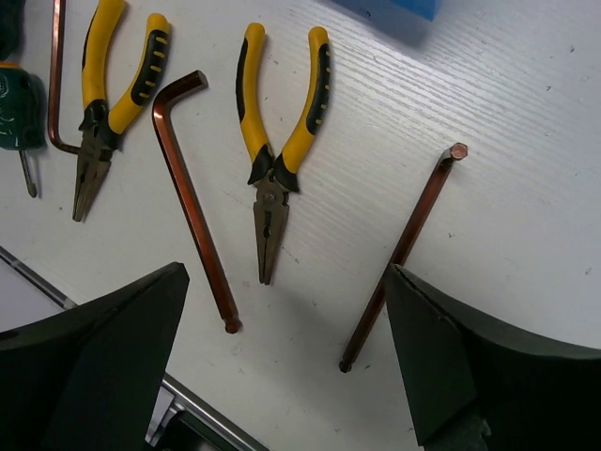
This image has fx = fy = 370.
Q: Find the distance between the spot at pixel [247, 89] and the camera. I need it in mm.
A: 226 millimeters
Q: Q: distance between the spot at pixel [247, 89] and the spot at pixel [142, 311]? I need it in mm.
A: 162 millimeters
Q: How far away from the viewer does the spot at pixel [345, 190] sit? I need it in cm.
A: 23.3 centimeters
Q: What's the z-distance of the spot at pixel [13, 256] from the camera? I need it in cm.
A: 32.1 centimeters
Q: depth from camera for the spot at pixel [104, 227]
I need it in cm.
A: 28.9 centimeters
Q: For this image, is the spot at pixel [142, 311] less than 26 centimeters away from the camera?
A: yes
